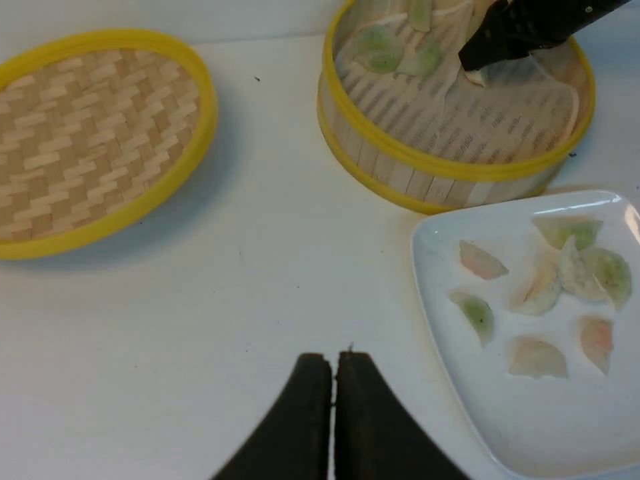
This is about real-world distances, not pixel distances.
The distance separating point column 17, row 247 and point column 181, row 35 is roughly 31.6 cm.
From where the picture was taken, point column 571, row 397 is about 48.4 cm away.
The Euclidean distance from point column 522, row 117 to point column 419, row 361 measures 27.9 cm.
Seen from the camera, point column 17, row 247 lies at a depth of 43.4 cm.
